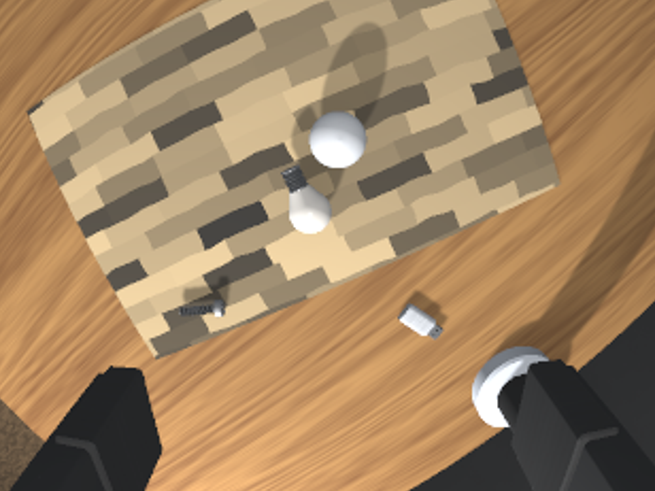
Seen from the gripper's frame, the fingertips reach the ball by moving three millimetres right, forty-three millimetres up and two hundred forty-two millimetres forward.
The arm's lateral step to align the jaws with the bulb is twenty-one millimetres left.
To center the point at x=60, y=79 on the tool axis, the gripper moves two hundred thirty-six millimetres left and one hundred three millimetres up.
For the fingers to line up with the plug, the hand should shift seventy-six millimetres right.
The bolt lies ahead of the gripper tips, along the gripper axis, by two hundred seventy millimetres.
